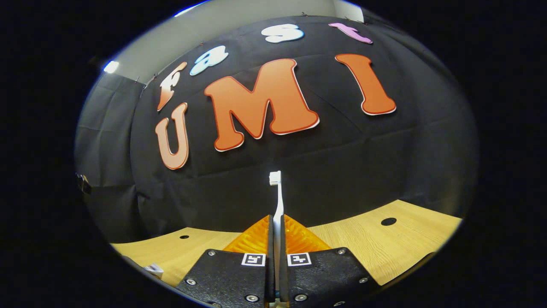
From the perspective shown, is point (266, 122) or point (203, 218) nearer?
point (266, 122)

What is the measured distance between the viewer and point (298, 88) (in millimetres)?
411

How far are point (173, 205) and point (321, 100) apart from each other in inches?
38.95

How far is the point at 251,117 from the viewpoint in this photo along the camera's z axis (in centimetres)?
46.4

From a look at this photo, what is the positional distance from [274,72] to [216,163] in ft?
1.509

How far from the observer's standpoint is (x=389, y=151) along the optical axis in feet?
1.209

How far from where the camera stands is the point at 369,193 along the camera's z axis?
41.2 cm

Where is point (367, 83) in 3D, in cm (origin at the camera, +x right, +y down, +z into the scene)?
(34.3, -31.0, 34.5)

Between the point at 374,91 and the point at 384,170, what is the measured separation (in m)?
0.336

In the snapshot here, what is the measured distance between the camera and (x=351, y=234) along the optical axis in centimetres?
33.5

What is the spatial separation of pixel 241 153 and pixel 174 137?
420mm

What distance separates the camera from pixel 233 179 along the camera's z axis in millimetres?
515

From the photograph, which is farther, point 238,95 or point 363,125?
point 238,95

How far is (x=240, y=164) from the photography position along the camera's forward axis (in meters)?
0.501

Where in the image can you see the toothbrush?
[280, 208]

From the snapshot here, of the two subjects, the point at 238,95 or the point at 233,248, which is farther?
the point at 238,95

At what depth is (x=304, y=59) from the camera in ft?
1.282

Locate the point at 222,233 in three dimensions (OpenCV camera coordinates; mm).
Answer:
(-257, 421, 544)
